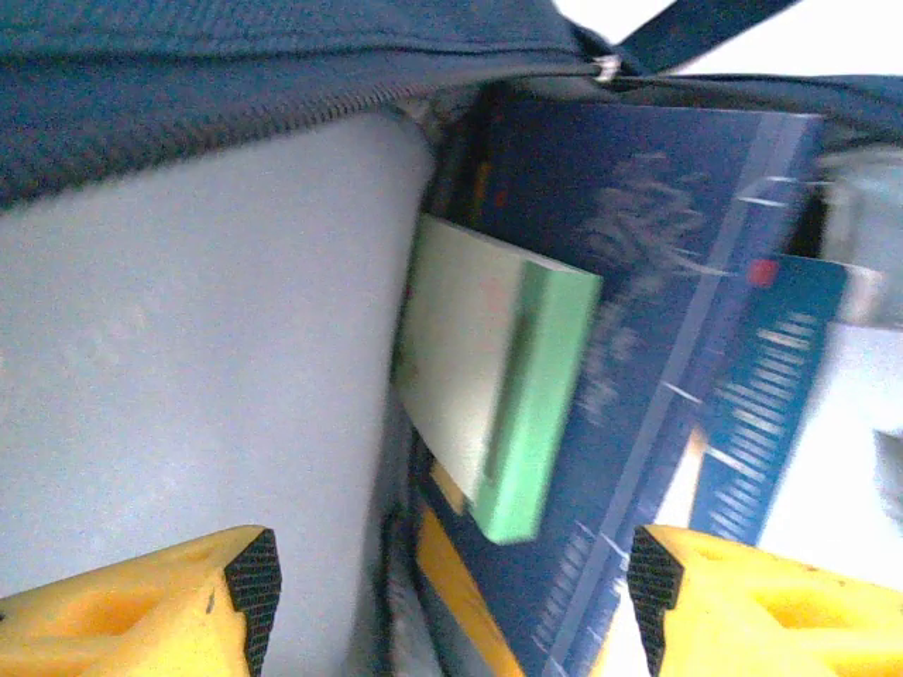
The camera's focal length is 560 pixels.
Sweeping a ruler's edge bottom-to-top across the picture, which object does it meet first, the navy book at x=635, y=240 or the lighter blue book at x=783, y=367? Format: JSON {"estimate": "the lighter blue book"}
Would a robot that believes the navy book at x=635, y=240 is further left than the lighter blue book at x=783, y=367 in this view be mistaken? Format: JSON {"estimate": "no"}
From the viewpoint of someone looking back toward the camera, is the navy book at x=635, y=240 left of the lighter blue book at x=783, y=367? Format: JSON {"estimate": "no"}
